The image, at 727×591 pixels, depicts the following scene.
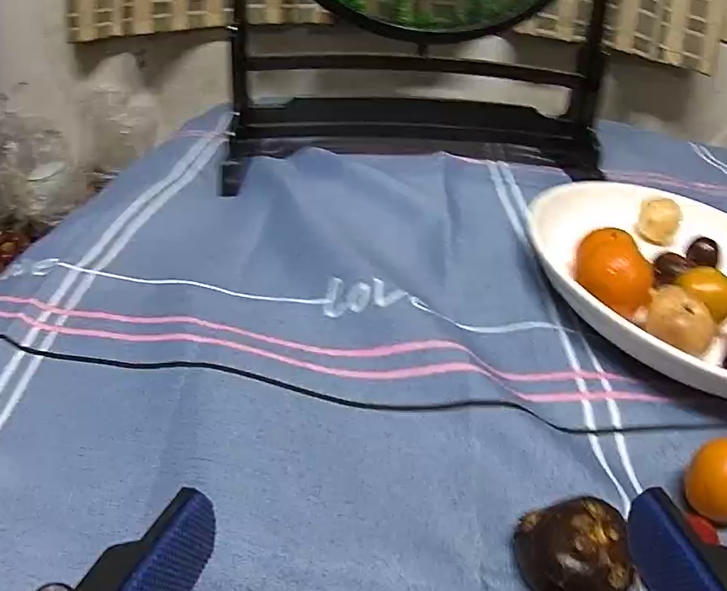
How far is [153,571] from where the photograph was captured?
0.078 m

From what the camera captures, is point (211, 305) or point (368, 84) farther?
point (368, 84)

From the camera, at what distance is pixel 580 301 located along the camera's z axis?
10.12 inches

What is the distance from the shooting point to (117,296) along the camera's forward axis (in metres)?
0.288

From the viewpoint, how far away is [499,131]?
485mm

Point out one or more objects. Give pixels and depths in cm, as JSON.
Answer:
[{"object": "black stand", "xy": [420, 135], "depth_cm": 49.1}, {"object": "mangosteen", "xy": [575, 551], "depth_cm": 14.7}]

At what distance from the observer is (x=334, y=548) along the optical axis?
16.9cm

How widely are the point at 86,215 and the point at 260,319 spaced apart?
20.6cm

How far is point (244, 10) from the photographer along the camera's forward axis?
16.44 inches

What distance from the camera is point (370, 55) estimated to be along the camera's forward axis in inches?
17.78

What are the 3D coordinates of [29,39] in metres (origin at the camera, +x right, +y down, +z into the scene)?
(-0.901, -0.694, 1.039)

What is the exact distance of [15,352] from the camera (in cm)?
24.4

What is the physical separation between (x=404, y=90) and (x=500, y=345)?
95.3 centimetres

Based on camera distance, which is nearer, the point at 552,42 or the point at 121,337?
the point at 121,337

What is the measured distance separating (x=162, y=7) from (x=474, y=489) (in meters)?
1.145

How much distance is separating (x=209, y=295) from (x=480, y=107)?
0.331 metres

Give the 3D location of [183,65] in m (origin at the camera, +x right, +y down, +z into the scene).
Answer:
(-0.431, -0.544, 1.086)

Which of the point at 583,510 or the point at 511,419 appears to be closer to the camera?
the point at 583,510
